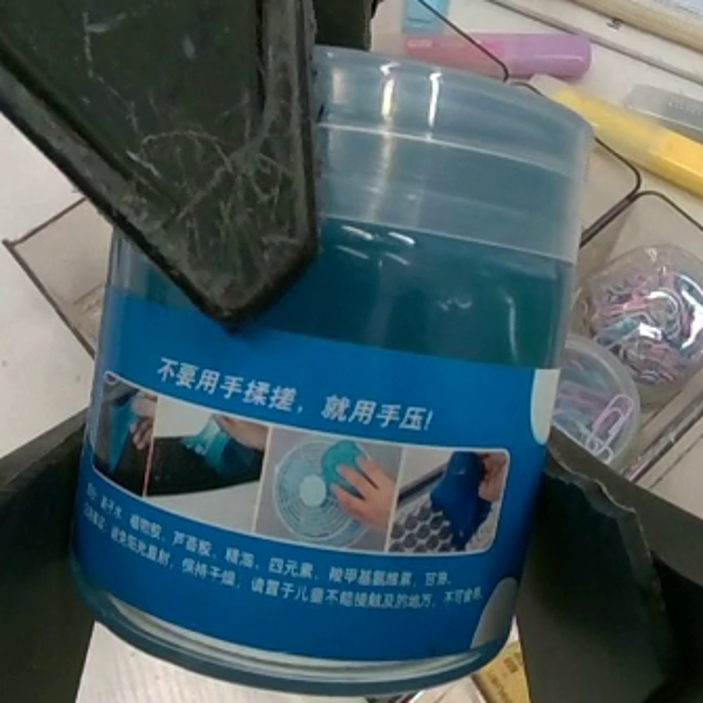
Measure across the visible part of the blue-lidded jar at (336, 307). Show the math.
Real span ≈ 7.1 cm
Opposite edges: (272, 685), (379, 56)
Span in the image = √((379 − 272)² + (685 − 56)²) = 638 px
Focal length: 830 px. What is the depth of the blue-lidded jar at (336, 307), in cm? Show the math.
Distance from the camera = focal length × real span / span in the image = 830 × 7.1 / 638 = 9.2 cm
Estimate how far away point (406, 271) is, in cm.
9.1
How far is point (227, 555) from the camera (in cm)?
9.3
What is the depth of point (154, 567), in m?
0.095
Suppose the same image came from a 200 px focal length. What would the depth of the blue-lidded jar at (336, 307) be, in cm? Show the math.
Distance from the camera = focal length × real span / span in the image = 200 × 7.1 / 638 = 2.2 cm
